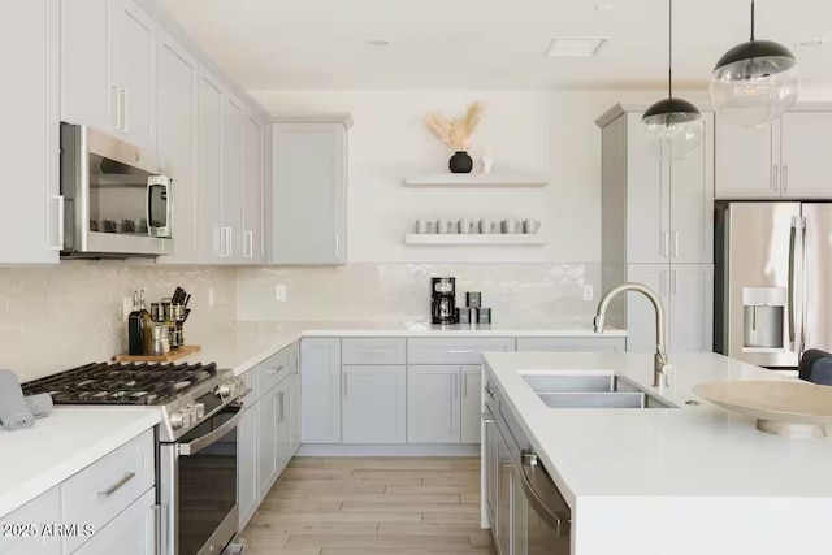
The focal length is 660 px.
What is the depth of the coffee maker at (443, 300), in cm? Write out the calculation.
Opposite edges: (442, 276), (444, 324)
Actual size ≈ 35.0 cm
Apparent size = √((444 - 442)² + (324 - 276)²) = 48 px
Depth = focal length · actual size / apparent size = 660 · 35.0 / 48 = 481.2 cm
